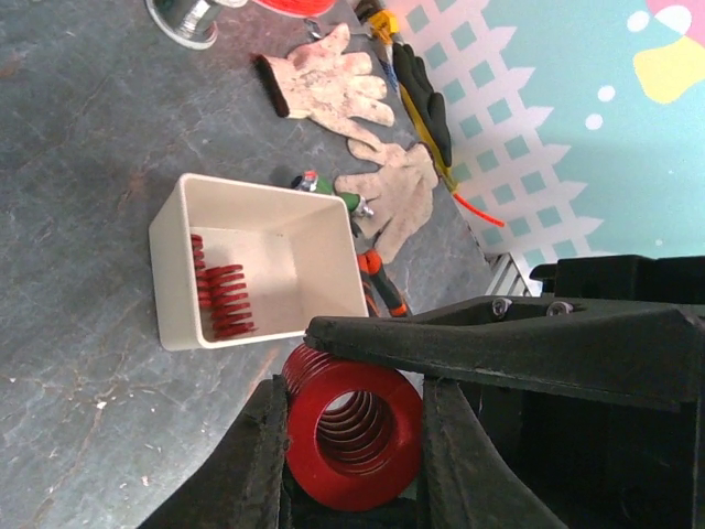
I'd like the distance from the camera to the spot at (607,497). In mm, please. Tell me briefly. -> It's 97 mm away.
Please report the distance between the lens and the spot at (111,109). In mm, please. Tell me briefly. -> Somewhere near 320 mm.
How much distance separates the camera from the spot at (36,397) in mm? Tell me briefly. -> About 241 mm.
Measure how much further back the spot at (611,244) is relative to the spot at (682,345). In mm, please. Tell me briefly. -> Estimated 555 mm.
